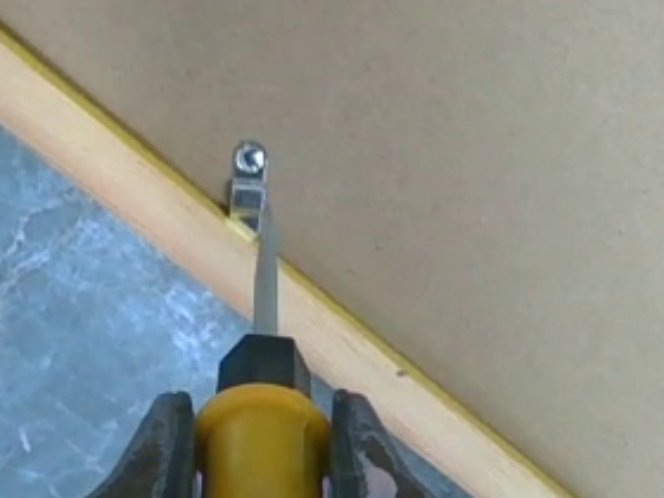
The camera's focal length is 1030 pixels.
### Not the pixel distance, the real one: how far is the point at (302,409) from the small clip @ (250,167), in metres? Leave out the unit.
0.123

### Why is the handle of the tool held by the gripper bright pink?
It is not pink; it is yellow.

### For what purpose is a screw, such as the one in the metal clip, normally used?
A screw is normally used to fasten objects together.

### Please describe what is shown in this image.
A gripper holds a yellow-handled tool with a thin metal shaft near a small metal clip fastened at the edge of a flat brown panel bordered by a wooden strip, above a mottled blue-grey surface.

